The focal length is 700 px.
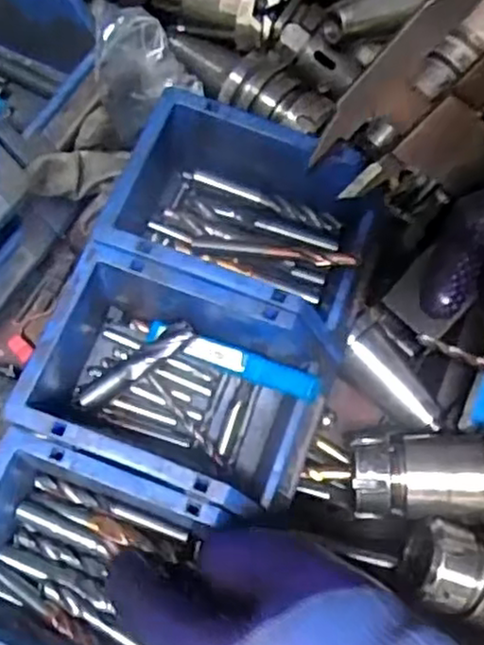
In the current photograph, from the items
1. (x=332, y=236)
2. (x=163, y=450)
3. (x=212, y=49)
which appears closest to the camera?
(x=163, y=450)

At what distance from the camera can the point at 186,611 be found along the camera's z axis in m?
0.288

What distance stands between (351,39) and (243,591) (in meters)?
0.381

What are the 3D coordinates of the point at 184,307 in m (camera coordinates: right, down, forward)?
(-0.032, -0.008, 0.383)

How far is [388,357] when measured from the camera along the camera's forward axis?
1.451 ft

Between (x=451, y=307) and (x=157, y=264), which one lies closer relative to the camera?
(x=451, y=307)

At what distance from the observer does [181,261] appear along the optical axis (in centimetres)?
37.1

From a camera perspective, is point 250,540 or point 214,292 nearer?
point 250,540

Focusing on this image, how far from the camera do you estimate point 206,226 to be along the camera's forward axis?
0.432 metres

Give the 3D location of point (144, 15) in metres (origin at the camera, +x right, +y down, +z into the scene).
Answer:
(-0.061, -0.188, 0.427)

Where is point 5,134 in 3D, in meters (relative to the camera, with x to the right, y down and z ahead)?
(-0.140, -0.111, 0.403)

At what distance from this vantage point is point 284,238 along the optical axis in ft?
1.414

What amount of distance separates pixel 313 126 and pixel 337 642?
1.043 ft

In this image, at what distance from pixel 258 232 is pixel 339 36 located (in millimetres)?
165

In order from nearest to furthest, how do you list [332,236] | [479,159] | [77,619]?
[479,159], [77,619], [332,236]

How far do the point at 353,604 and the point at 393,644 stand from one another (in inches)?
0.80

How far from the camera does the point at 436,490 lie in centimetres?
40.4

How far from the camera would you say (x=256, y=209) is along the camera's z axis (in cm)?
43.7

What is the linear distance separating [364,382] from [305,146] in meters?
0.152

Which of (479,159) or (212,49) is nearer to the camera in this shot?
(479,159)

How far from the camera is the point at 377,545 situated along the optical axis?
1.434ft

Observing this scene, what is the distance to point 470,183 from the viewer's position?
30.3 cm

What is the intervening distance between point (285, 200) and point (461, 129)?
0.169m
